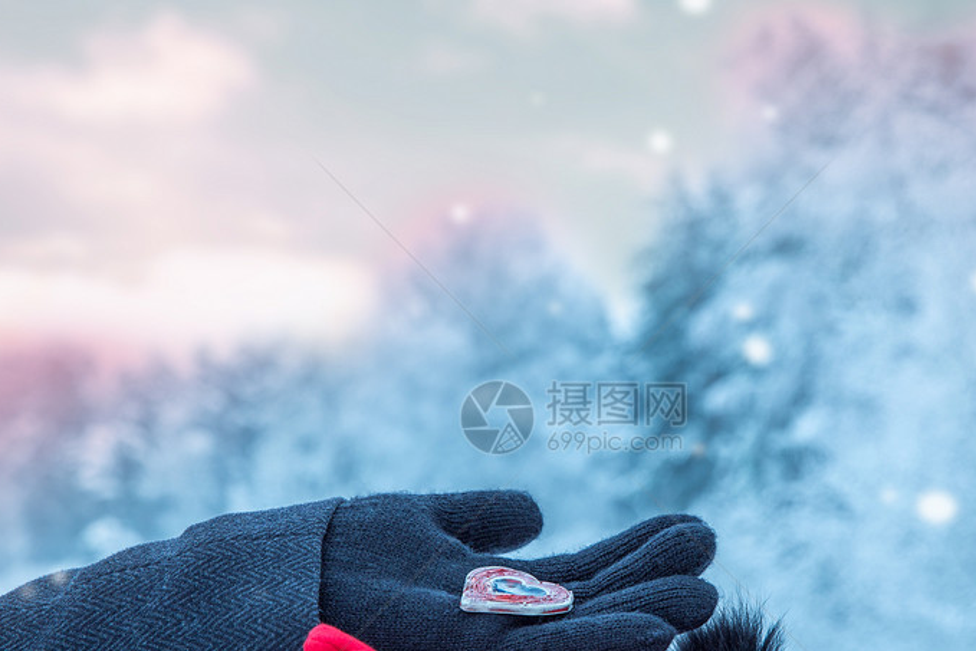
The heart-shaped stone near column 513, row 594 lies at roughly 51.0 cm from the camera.
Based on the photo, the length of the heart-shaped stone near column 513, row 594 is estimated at 5.0 cm.
